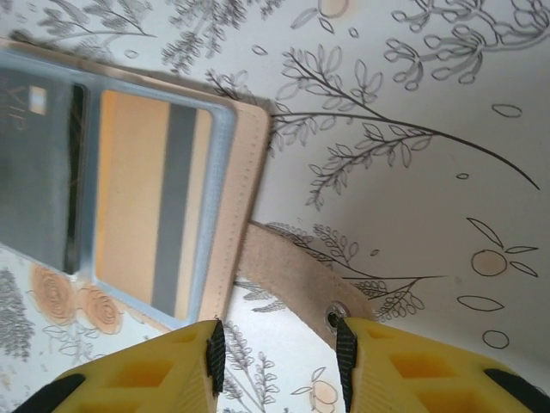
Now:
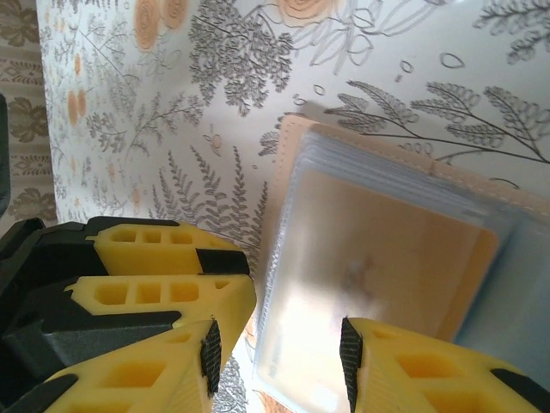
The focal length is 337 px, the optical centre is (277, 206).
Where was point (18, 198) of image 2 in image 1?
out of view
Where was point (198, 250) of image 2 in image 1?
out of view
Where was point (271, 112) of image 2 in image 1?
[4, 32]
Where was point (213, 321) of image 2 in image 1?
on the gripper
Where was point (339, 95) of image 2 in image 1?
[45, 11]
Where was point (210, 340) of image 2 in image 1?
on the gripper
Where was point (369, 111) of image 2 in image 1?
[64, 20]
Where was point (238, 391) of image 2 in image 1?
[17, 302]
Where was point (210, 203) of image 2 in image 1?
out of view
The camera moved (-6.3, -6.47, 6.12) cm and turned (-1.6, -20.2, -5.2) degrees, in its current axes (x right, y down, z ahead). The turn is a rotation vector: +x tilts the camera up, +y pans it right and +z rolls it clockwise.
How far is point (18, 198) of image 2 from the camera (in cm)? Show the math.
Same point in image 1: out of view, so can't triangulate
Depth by eye ~ 53.1 cm
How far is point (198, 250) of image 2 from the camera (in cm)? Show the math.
Same point in image 1: out of view, so can't triangulate
Depth by eye ~ 14.6 cm
